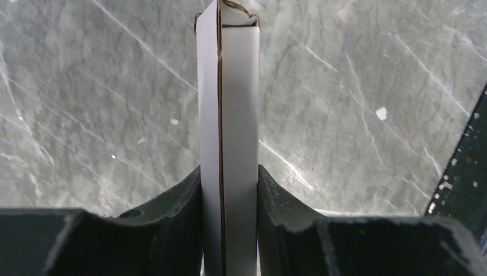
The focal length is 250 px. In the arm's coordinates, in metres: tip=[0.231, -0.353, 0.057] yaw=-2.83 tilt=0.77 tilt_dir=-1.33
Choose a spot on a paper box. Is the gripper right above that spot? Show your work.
Paper box: at (238, 103)
Where the gripper would land: (232, 168)
Error right in the image ~ 0.001 m
Error up in the image ~ 0.038 m
Image right, in the arm's axes = (cos(yaw), sin(yaw)) = (cos(-2.83), sin(-2.83)) = (-0.952, -0.307)
Image up, in the arm's axes = (-sin(yaw), cos(yaw)) = (0.307, -0.952)
Move = error right * image right + error up * image up = 0.001 * (-0.952, -0.307) + 0.038 * (0.307, -0.952) = (0.011, -0.036) m
New position = tip + move = (0.231, -0.353) + (0.011, -0.036) = (0.242, -0.389) m
Distance to move = sqrt(0.011**2 + (-0.036)**2) = 0.038 m
Lined up (within 0.02 m)? 0.038 >= 0.02, so no
